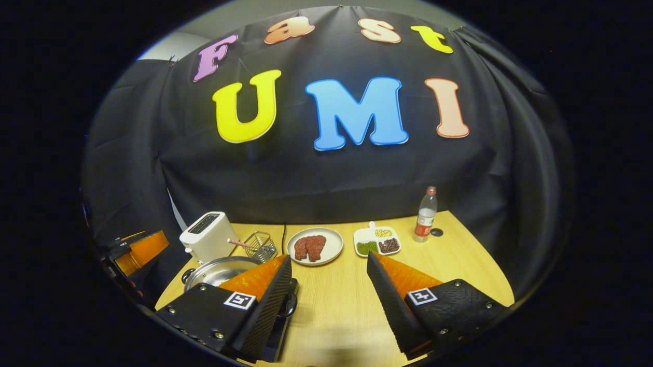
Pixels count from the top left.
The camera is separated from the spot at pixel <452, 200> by 61.4 centimeters.
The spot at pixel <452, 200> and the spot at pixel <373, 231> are 42.9 centimeters apart.
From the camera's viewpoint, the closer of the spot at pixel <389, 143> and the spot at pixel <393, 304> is the spot at pixel <393, 304>.
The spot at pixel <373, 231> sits 60.3 centimeters from the camera.
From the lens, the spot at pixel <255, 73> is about 47.9 centimeters away.
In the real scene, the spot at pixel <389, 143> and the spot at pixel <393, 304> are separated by 57.7 centimeters, point to point.
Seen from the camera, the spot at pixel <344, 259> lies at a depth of 49.8 centimeters.
